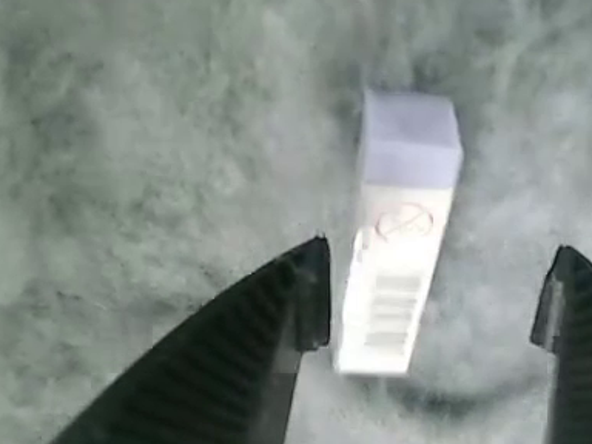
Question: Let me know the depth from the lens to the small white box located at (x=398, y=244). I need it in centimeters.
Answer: 11.8

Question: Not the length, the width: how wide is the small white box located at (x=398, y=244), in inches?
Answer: 0.6

